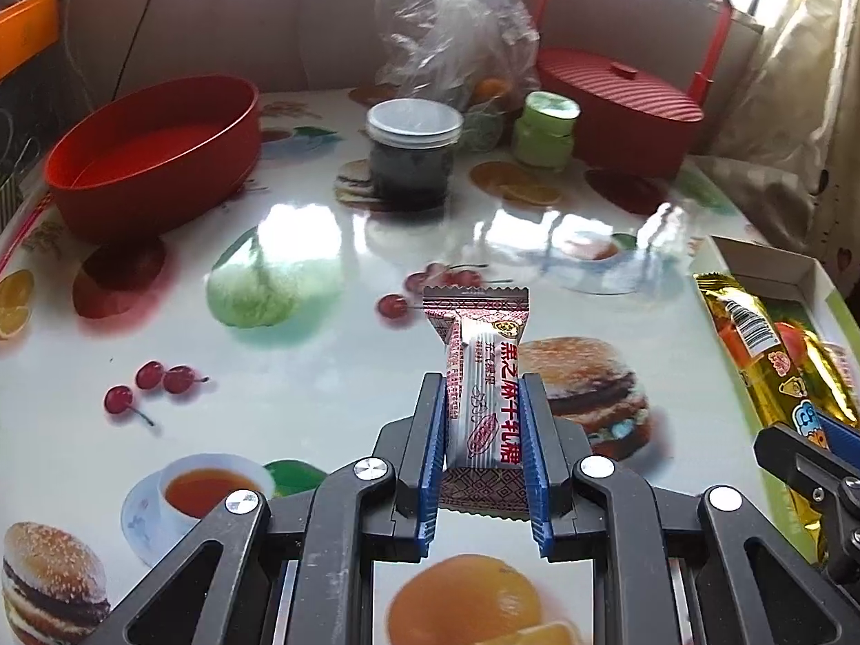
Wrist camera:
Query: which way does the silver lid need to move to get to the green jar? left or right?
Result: right
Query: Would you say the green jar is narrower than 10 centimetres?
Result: Yes
